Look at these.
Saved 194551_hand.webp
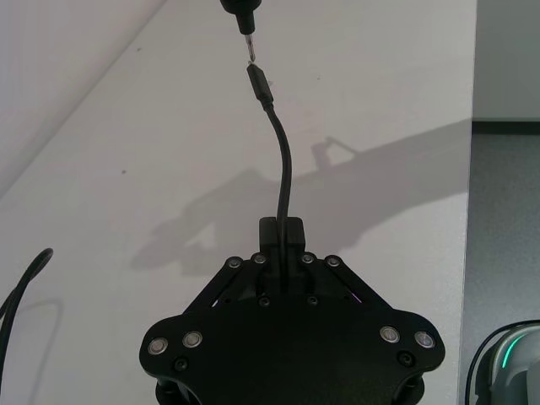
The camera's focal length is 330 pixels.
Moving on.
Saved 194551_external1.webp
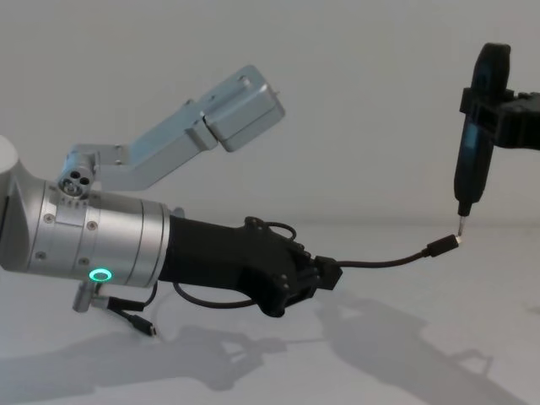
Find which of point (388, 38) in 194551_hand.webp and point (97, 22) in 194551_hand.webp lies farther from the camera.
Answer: point (97, 22) in 194551_hand.webp
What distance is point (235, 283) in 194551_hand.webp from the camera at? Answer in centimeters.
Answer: 14.1 centimetres
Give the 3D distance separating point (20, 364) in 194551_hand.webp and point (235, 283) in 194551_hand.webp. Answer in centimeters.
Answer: 26.0 centimetres
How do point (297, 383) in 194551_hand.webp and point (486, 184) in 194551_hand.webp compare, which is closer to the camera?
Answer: point (297, 383) in 194551_hand.webp
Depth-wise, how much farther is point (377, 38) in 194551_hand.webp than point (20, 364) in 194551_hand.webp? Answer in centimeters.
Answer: 14.6 centimetres
